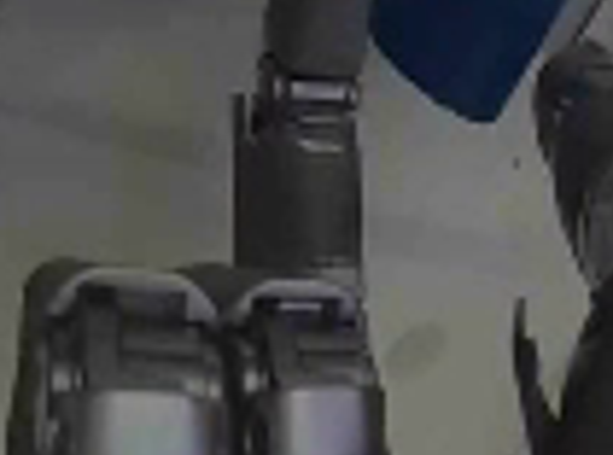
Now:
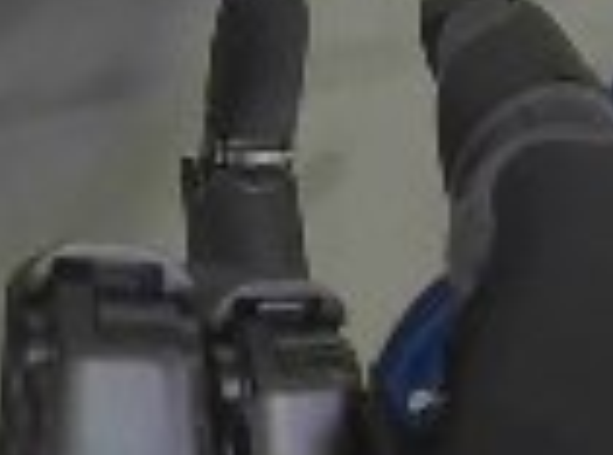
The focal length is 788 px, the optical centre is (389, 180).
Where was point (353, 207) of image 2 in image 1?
[437, 386]
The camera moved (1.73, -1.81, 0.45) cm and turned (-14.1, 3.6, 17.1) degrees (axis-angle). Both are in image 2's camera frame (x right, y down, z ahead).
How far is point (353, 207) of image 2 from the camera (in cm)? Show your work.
Same point in image 1: (437, 386)
Lens distortion: too large to triangulate
Depth by eye ≈ 24.9 cm
